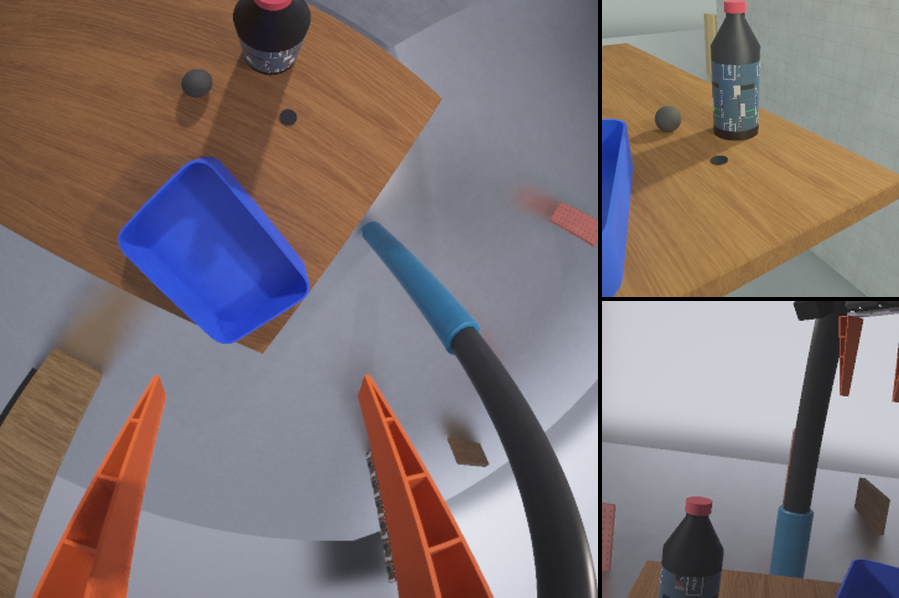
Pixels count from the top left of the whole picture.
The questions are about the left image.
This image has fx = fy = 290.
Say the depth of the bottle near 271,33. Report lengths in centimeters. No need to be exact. ~17 cm.
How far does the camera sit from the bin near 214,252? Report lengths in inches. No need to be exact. ~17 in.
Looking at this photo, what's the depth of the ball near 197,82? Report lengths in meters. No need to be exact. ~0.26 m.
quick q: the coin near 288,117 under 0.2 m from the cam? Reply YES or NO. NO.
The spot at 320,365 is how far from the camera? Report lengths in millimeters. ~1452 mm.
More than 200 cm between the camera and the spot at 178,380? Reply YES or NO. NO.
